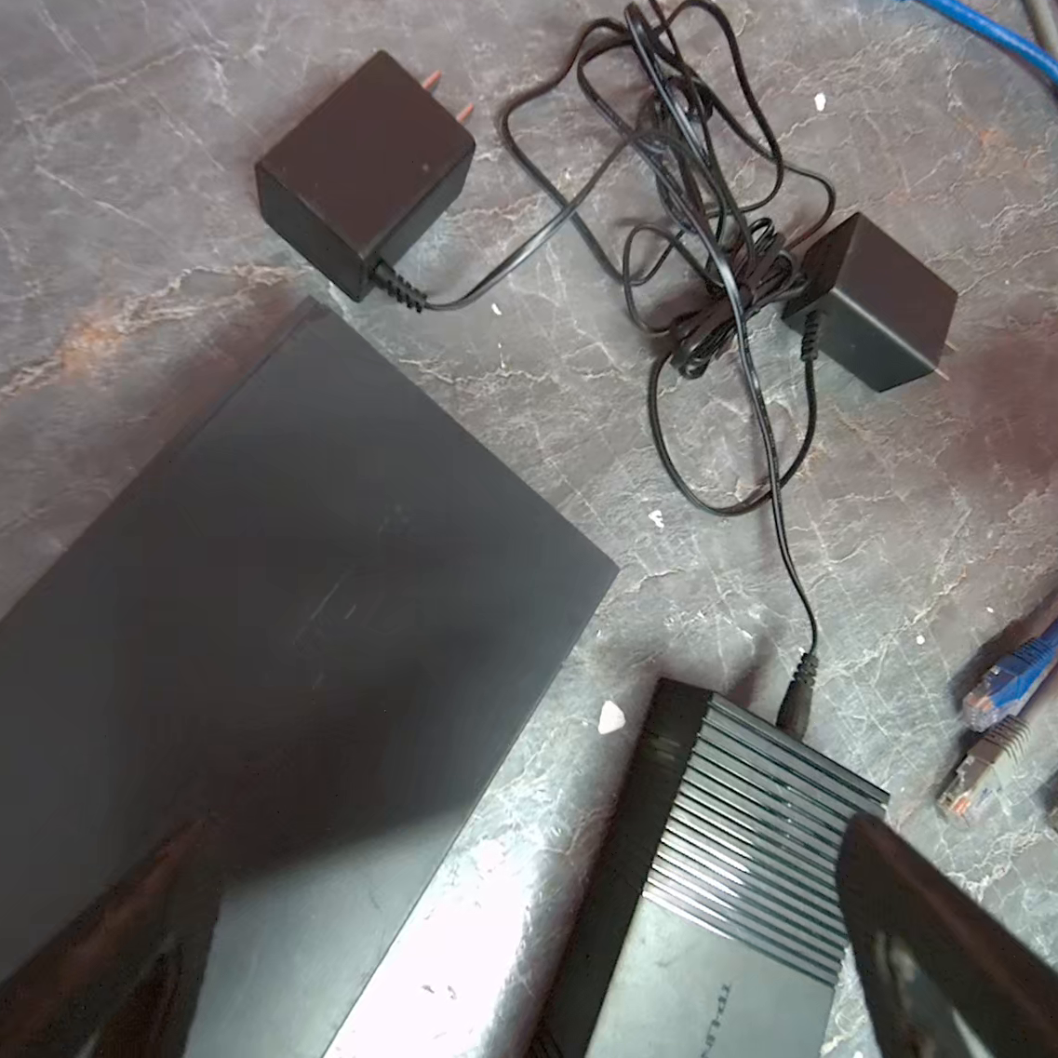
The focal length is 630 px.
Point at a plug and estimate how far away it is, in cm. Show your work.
Position in the image: (358, 180)
Opposite edges: (296, 250), (440, 105)
Span in pixels = √((440 - 296)² + (250 - 105)²) = 204 px
Actual span ≈ 5.4 cm
Distance = focal length · actual span / span in pixels = 630 · 5.4 / 204 = 16.7 cm
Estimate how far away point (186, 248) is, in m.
0.171
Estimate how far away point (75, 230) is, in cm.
16.3
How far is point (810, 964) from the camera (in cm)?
16.8
